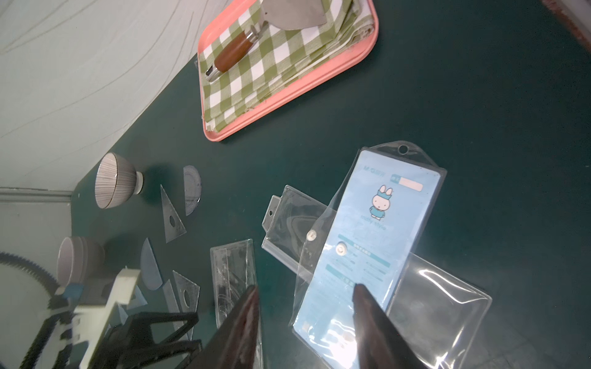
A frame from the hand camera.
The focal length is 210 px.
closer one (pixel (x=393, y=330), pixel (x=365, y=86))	pixel (x=393, y=330)
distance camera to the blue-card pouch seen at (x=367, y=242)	9 inches
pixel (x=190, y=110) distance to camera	17 inches
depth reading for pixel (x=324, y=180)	10 inches
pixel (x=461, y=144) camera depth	8 inches
